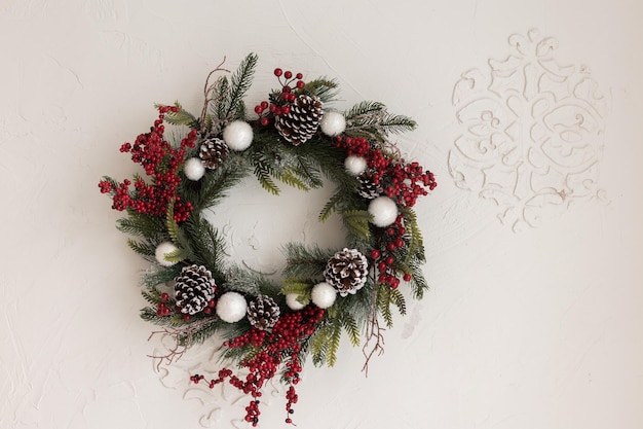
The camera is separated from the pine cone @ column 300, row 119 by 45 inches.
Between the pine cone @ column 300, row 119 and the white-tipped pine cone @ column 194, row 289, the distance is 11 inches.
The circular wreath @ column 308, row 273 has a depth from the camera of 48 inches.
The white-tipped pine cone @ column 194, row 289 has a depth from the camera of 45 inches.
